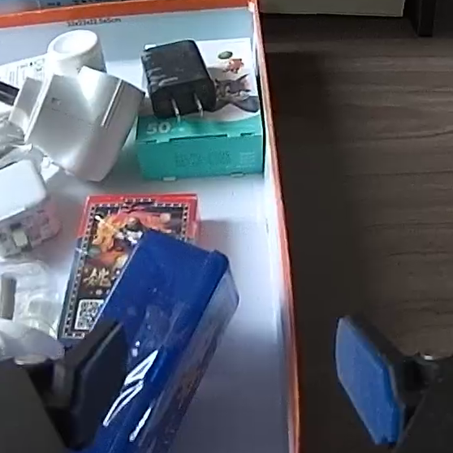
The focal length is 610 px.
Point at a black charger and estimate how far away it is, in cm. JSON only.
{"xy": [178, 79], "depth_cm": 32.3}
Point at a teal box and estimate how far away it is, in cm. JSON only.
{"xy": [202, 144], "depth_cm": 32.4}
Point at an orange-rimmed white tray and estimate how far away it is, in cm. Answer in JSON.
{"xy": [269, 186], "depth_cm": 29.0}
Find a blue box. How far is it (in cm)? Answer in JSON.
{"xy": [170, 331], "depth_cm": 19.0}
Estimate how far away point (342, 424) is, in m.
0.235
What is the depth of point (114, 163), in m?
0.329
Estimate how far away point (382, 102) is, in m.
0.388
